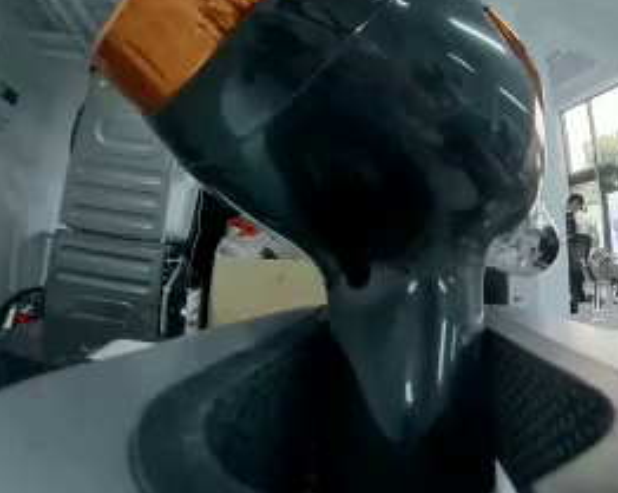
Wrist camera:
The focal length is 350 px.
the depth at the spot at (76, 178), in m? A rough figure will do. 1.5 meters.
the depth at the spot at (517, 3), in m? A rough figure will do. 1.6 meters.
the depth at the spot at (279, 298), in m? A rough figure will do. 1.4 meters.
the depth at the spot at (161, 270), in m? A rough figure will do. 1.6 meters.
